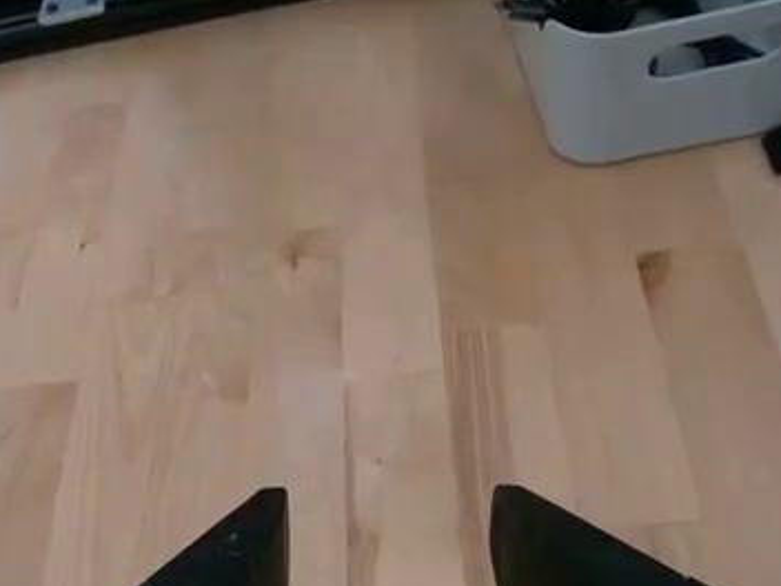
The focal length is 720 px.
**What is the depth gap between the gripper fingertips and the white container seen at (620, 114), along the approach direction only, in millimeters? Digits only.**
265

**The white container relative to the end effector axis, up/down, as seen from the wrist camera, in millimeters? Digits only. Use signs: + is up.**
68

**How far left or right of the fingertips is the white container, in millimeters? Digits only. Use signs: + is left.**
-128

